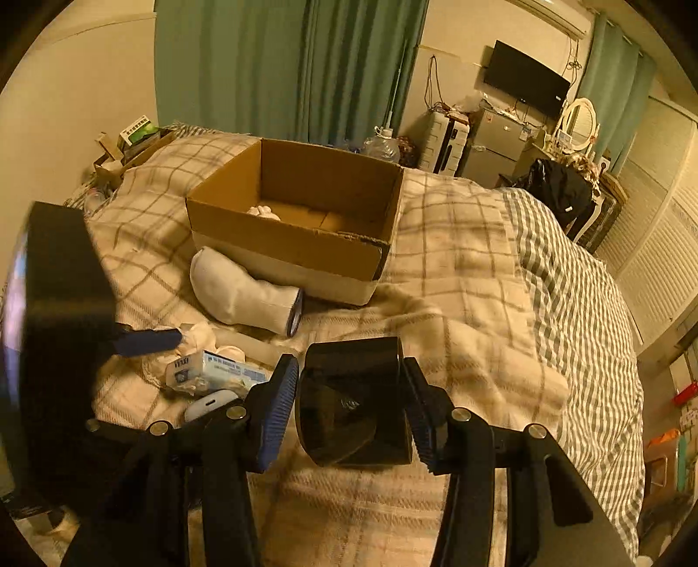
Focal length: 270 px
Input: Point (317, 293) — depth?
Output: 28.6 centimeters
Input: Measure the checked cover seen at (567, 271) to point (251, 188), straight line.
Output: 54.0 centimeters
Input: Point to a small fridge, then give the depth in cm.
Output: (497, 144), 151.5 centimeters
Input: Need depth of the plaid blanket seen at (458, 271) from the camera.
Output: 32.5 centimeters
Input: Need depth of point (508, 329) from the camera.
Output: 23.9 centimeters
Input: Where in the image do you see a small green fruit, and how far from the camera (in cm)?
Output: Not visible
